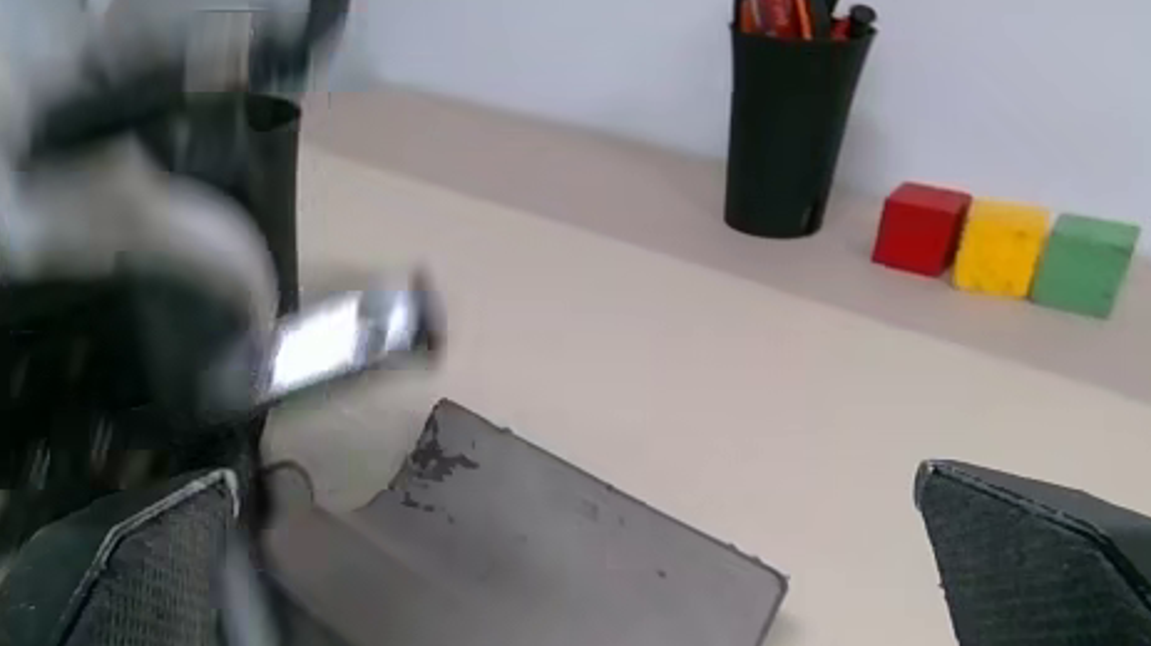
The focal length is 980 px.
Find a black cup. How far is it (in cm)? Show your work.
Pixel: (766, 195)
Edges: (794, 238), (802, 39)
Apparent span = sqrt((802 - 794)**2 + (238 - 39)**2) = 199 px
Physical span ~ 11.5 cm
Distance = focal length * physical span / apparent span = 980 * 11.5 / 199 = 56.6 cm
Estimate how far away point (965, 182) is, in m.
0.616
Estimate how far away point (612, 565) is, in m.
0.304
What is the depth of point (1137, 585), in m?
0.069
